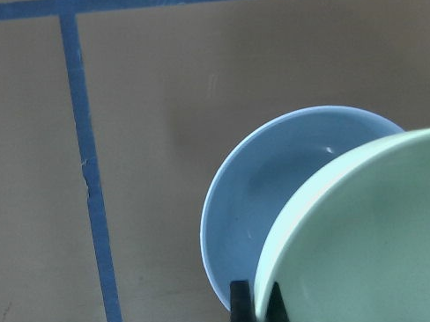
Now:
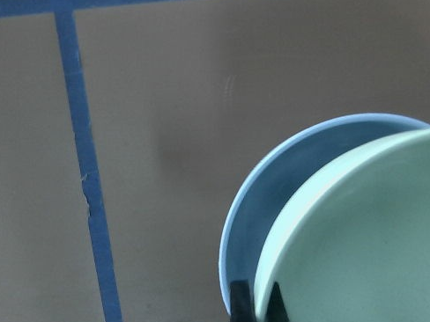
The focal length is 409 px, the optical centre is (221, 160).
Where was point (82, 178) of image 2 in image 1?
[82, 163]
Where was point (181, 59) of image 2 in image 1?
[170, 57]
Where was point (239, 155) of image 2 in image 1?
[222, 143]
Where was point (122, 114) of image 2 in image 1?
[118, 106]
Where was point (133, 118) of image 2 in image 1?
[128, 109]
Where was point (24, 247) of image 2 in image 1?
[29, 224]
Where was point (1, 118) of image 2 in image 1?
[10, 108]
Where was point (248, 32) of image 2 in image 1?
[229, 34]
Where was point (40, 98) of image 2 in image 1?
[45, 91]
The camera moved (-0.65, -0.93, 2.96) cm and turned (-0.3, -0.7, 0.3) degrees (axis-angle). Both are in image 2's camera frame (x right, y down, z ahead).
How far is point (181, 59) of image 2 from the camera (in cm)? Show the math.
Same point in image 1: (170, 57)
Lens distortion: small
With the camera's turn undone = (170, 57) rotated by (0.3, 0.7, -0.3) degrees = (174, 55)
Disparity in x = 174 − 181 = -7 px, too small to triangulate
Depth ≈ 22.1 cm
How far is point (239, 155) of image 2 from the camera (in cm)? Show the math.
Same point in image 1: (222, 143)
Lens distortion: small
With the camera's turn undone = (222, 143) rotated by (0.3, 0.7, -0.3) degrees = (227, 141)
Disparity in y = 141 − 155 = -14 px
Pixels from centre = 141 − 160 = -19 px
Depth = (focal length × move down − pixels from centre × move ahead) / disparity = (409 × (-0.93) − (-19) × 2.96) / (-14) = (-380.37 − (-56.24)) / (-14) = -324.13 / (-14) = 23.2 cm
